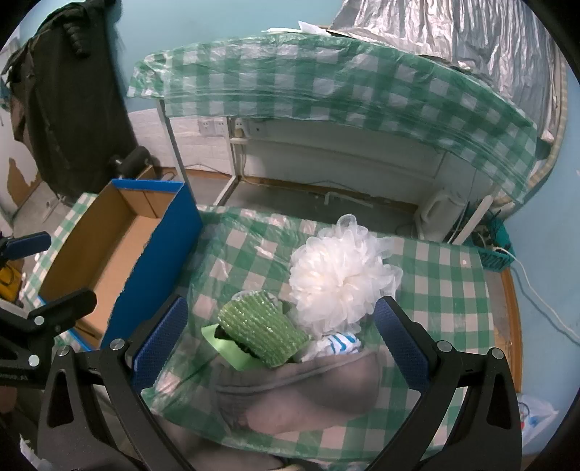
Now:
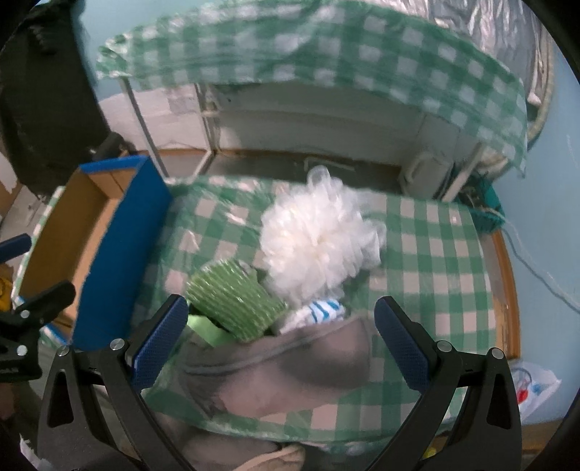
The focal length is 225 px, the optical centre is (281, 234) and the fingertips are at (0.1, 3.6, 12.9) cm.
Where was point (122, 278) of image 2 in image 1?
[152, 297]
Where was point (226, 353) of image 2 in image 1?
[255, 376]
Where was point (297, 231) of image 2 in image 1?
[326, 273]
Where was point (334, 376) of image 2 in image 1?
[347, 401]
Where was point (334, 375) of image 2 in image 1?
[347, 400]
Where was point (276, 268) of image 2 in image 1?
[303, 304]
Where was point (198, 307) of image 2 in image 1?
[229, 333]
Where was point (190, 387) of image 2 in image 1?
[220, 405]
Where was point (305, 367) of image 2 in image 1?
[322, 392]
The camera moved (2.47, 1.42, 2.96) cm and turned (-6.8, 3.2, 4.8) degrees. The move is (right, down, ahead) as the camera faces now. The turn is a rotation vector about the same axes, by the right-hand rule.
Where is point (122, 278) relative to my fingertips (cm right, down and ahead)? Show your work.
In image 1: (152, 297)
Lens distortion: too large to triangulate
Estimated depth ≈ 26.3 cm
Right of the camera ≈ -23.1 cm
Down from the camera ≈ 6.3 cm
From the fingertips = (right, down, depth) - fingertips = (-23.1, 6.3, 26.3) - (0.1, 3.6, 12.9) = (-23.2, 2.7, 13.4) cm
Between the fingers? no
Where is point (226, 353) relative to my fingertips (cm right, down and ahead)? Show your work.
In image 1: (255, 376)
Lens distortion: too large to triangulate
Estimated depth ≈ 19.2 cm
Right of the camera ≈ -5.3 cm
Down from the camera ≈ 11.5 cm
From the fingertips = (right, down, depth) - fingertips = (-5.3, 11.5, 19.2) - (0.1, 3.6, 12.9) = (-5.4, 7.9, 6.3) cm
Between the fingers? no
